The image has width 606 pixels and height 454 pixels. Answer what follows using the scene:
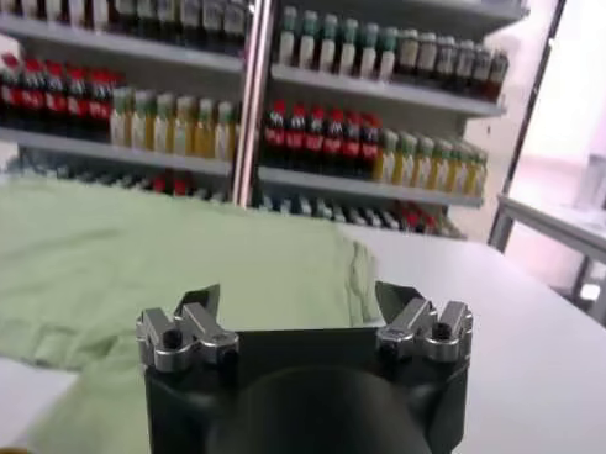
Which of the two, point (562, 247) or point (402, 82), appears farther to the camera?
point (562, 247)

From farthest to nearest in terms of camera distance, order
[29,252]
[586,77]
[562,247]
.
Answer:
[562,247] → [586,77] → [29,252]

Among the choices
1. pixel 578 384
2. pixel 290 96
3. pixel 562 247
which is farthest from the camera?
pixel 562 247

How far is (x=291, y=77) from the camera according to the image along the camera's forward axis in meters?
1.446

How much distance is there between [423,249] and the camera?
65.7 cm

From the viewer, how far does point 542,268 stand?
2.457 m

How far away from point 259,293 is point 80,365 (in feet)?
0.589

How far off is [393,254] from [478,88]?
1.222 meters

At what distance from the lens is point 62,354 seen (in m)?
0.280

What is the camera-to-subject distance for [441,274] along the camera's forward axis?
0.563 m

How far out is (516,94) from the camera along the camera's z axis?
1609 mm

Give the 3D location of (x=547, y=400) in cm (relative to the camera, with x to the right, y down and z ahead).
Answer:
(19.8, 14.1, 32.5)

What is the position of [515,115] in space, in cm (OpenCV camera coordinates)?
(84.3, -44.3, 161.0)

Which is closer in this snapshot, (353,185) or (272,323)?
(272,323)

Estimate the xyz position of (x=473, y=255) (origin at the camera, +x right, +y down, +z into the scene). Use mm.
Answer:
(283, 48, 673)

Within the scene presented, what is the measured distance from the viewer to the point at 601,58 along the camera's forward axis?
2.094 m

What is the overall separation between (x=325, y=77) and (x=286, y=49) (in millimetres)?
165

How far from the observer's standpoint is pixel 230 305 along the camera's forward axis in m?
0.382

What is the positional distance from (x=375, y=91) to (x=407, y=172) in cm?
31.9

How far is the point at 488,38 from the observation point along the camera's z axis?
1776mm

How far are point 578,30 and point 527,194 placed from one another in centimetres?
85.4

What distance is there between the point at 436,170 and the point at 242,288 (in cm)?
130.9

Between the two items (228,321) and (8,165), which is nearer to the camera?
(228,321)
